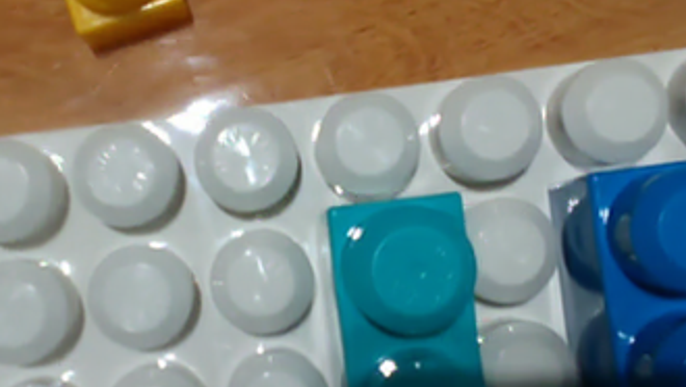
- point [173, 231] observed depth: 24.9 cm
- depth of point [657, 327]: 21.9 cm
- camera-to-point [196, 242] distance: 25.0 cm
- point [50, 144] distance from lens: 25.0 cm
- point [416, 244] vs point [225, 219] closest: point [416, 244]
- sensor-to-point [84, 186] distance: 23.6 cm
